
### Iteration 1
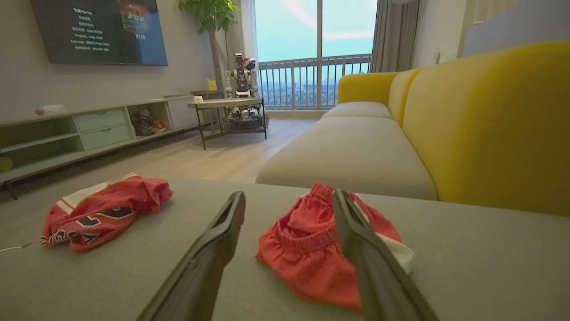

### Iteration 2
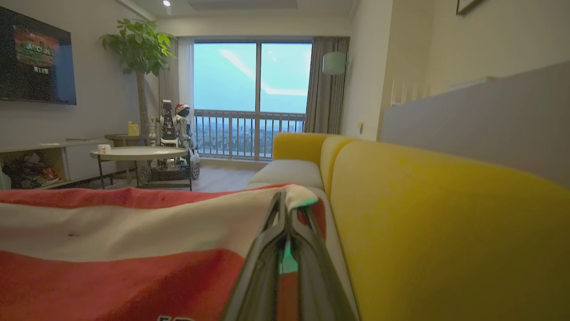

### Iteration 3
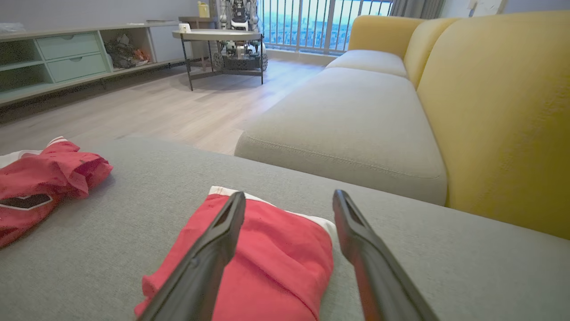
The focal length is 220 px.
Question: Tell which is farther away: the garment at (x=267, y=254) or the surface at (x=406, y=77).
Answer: The surface at (x=406, y=77).

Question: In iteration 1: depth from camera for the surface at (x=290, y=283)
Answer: Approximately 0.8 ft.

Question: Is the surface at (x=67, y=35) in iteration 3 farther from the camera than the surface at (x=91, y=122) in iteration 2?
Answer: No.

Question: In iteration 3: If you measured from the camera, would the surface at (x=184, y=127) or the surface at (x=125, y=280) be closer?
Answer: The surface at (x=125, y=280).

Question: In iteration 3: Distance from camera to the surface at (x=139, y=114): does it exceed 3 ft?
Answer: Yes.

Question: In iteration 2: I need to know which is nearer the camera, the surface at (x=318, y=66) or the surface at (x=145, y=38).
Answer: The surface at (x=145, y=38).

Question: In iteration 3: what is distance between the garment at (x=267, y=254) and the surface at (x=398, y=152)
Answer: Approximately 1.6 ft.

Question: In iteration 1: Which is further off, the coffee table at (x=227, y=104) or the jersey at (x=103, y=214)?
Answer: The coffee table.

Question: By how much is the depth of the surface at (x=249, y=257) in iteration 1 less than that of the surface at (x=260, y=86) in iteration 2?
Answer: 11.4 ft.

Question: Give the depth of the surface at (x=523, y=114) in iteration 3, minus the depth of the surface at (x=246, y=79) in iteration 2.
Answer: -11.3 ft.

